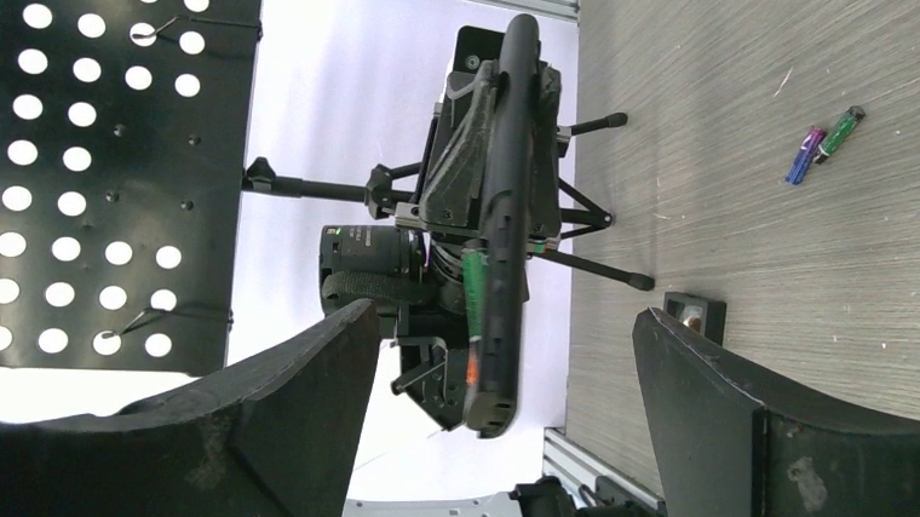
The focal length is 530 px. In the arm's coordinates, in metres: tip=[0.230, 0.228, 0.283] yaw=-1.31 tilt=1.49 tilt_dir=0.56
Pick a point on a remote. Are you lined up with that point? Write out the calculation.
Remote: at (505, 197)
Where the gripper would land if it went straight down: (505, 318)
Gap right in the image ~ 0.009 m
Gap up in the image ~ 0.035 m
Image right, in the arm's axes = (cos(yaw), sin(yaw)) = (cos(-1.31), sin(-1.31)) = (0.258, -0.966)
Image up, in the arm's axes = (-sin(yaw), cos(yaw)) = (0.966, 0.258)
Move = gap right * image right + gap up * image up = 0.009 * (0.258, -0.966) + 0.035 * (0.966, 0.258) = (0.036, 0.000) m
New position = tip + move = (0.230, 0.228) + (0.036, 0.000) = (0.266, 0.228) m
Length of the move = sqrt(0.036**2 + 0.000**2) = 0.036 m
Lined up (within 0.02 m)? 0.036 >= 0.02, so no
